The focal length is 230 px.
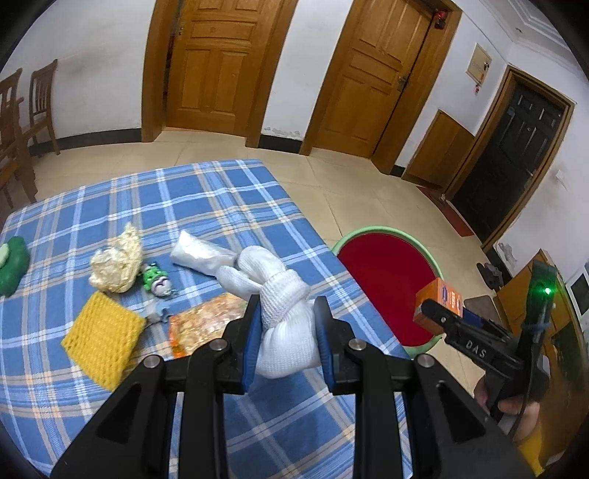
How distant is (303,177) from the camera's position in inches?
61.01

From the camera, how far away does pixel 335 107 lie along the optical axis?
172.4 cm

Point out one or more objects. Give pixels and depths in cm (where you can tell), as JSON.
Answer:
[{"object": "clear plastic bag", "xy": [199, 254]}, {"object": "box", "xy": [440, 299], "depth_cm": 20.7}, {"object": "crumpled cream wrapper", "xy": [116, 265], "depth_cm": 16.4}, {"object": "orange snack packet", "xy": [206, 321], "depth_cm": 17.9}, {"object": "yellow foam net", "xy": [103, 343]}, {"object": "green toy", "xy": [157, 282], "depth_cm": 18.7}]

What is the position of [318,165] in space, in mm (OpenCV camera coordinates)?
(214, -631, 1748)

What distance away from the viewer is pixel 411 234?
1.447 metres

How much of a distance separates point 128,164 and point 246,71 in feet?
3.697

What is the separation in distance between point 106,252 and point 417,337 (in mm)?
488

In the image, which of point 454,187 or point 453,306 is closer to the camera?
point 453,306

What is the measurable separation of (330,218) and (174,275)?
3.785 ft

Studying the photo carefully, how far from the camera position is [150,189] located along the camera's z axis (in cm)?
29.7

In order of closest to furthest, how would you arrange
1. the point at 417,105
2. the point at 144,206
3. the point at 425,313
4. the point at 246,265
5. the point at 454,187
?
the point at 246,265 → the point at 425,313 → the point at 144,206 → the point at 417,105 → the point at 454,187

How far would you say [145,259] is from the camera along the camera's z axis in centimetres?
22.0

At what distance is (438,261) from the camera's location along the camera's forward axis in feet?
4.357

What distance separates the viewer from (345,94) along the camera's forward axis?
1644mm

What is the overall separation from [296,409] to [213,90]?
2.037 m

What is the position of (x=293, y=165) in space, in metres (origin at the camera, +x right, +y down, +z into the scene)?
(0.011, -0.588, 1.638)

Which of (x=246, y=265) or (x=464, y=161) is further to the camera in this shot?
(x=464, y=161)

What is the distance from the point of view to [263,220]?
31.3cm
